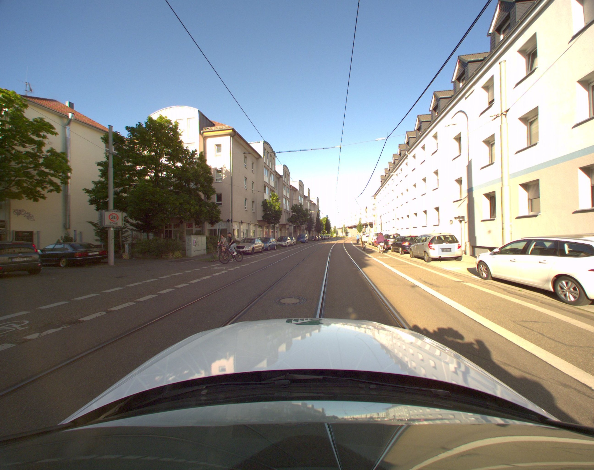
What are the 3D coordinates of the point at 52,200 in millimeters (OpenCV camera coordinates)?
(-25327, -3324, 22640)

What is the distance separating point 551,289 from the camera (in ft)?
17.2

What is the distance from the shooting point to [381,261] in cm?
1263

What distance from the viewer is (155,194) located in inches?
644

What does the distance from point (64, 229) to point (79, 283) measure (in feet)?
77.7

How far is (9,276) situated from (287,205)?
39205mm

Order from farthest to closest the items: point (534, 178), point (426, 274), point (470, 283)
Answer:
point (534, 178), point (426, 274), point (470, 283)

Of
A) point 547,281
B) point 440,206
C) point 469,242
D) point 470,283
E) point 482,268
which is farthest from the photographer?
point 440,206

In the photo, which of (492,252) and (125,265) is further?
(125,265)

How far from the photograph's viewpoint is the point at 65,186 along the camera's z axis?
23.6 metres

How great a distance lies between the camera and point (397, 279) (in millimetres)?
7521

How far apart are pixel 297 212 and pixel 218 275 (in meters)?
36.8

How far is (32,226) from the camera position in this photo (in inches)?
836

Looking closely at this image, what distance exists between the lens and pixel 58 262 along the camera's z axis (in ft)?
41.2

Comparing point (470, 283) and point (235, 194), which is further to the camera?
point (235, 194)

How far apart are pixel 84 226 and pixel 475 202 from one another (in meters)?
37.2

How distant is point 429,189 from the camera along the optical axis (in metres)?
20.2

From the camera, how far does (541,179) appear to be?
30.4 feet

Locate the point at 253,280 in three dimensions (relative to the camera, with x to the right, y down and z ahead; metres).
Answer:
(-1.64, 1.59, 7.65)

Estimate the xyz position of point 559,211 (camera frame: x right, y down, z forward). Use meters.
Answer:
(10.00, -0.85, 8.59)

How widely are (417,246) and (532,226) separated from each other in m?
5.01

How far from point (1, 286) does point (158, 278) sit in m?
4.76

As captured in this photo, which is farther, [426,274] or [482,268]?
[426,274]
